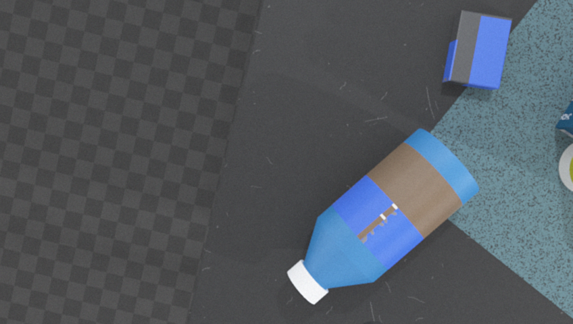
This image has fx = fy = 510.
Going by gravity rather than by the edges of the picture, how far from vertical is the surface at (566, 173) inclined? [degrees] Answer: 0°
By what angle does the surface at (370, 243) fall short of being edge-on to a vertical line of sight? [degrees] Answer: 89°
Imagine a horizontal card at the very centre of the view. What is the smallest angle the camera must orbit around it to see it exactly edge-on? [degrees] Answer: 85°
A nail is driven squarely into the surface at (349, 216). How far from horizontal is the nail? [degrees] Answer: 46°
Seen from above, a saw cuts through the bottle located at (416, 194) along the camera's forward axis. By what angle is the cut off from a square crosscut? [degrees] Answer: 42°
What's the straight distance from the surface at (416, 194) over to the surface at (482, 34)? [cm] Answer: 13 centimetres
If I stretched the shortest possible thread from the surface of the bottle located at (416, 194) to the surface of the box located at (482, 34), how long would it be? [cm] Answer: 4 centimetres
